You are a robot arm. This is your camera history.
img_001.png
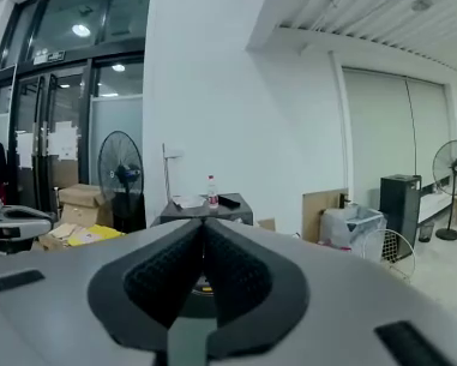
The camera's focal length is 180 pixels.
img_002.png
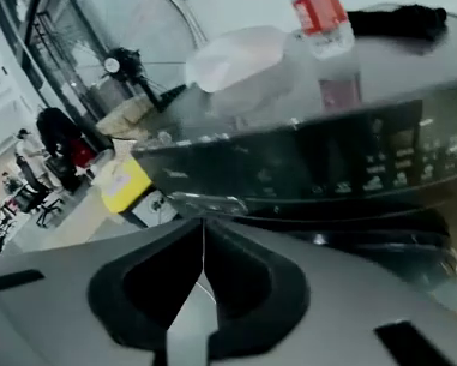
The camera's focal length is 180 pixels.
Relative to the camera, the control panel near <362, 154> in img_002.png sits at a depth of 0.4 feet.
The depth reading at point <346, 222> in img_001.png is 5.3 feet.
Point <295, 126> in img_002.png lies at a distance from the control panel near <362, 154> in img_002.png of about 0.2 feet.
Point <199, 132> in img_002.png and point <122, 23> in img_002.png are 5.2 feet apart.
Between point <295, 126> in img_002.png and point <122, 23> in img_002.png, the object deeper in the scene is point <122, 23> in img_002.png.
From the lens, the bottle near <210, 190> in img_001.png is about 4.1 feet away.
